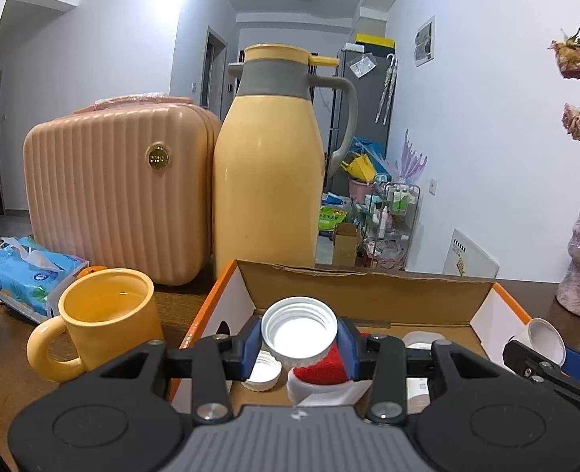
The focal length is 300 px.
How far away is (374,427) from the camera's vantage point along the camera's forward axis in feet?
0.167

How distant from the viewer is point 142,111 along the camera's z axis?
11.49 inches

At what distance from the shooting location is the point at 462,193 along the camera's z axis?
4.293 feet

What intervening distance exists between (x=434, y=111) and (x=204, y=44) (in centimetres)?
254.0

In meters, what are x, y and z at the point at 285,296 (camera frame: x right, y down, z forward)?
(-0.005, 0.069, 0.339)

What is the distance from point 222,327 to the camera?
0.831 ft

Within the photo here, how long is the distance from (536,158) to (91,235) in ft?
4.027

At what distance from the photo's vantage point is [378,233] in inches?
78.33

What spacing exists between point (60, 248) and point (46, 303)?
0.138 metres

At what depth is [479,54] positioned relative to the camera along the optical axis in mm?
1037

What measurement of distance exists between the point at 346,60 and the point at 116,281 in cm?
290.4

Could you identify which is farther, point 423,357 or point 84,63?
point 84,63

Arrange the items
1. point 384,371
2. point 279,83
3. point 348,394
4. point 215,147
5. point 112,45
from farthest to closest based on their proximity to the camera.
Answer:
1. point 112,45
2. point 215,147
3. point 279,83
4. point 348,394
5. point 384,371

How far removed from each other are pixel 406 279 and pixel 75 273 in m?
0.405

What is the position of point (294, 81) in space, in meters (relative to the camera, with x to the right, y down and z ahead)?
(0.004, -0.178, 0.311)

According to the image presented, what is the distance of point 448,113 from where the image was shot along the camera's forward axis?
1.446 meters

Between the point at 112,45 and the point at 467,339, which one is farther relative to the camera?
the point at 112,45

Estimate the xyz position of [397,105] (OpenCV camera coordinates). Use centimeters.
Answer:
(97.1, -120.6, 242.9)

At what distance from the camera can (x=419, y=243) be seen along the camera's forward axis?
5.922 ft

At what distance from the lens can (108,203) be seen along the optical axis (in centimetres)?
32.7

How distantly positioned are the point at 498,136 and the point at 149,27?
2788 mm

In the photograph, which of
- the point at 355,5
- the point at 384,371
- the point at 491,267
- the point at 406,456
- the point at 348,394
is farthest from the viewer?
the point at 355,5

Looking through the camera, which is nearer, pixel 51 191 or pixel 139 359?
pixel 139 359
